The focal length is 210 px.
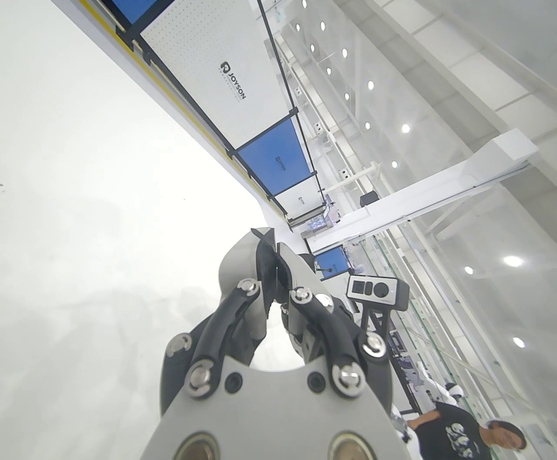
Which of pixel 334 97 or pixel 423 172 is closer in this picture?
pixel 423 172

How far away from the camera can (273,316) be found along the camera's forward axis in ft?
1.547

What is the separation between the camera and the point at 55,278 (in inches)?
5.55

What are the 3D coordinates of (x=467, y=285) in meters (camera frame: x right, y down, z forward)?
(3.712, 0.803, 3.688)

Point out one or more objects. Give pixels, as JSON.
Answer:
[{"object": "zip tie", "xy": [277, 267]}]

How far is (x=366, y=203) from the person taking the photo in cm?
374.0

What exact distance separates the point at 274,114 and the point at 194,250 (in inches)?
87.36

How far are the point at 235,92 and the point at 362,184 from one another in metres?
3.791

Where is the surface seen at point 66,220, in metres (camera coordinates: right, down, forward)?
(-0.174, -0.019, 0.163)

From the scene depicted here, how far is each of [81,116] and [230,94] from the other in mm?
1973

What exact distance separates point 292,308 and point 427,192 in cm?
373.5

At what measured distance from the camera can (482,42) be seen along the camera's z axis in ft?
7.066

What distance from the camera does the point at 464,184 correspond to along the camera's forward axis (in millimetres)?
2642

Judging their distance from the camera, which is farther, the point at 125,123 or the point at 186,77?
the point at 186,77

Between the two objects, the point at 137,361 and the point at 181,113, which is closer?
the point at 137,361

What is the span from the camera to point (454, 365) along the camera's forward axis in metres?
4.037

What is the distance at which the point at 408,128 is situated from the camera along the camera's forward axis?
3.525 metres

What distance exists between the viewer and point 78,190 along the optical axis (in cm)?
18.2
